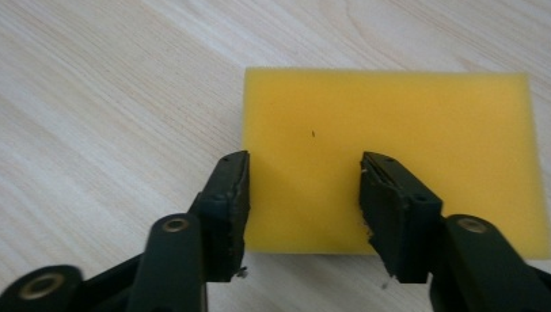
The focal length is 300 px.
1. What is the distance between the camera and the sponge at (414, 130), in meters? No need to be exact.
0.11 m
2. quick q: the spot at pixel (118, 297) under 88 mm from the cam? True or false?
true
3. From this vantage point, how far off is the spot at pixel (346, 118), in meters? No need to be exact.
0.12 m
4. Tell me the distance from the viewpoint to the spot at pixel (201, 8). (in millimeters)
158 mm
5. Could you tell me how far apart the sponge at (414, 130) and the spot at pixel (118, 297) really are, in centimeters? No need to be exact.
11 cm
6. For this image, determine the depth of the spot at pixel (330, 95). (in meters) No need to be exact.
0.12 m
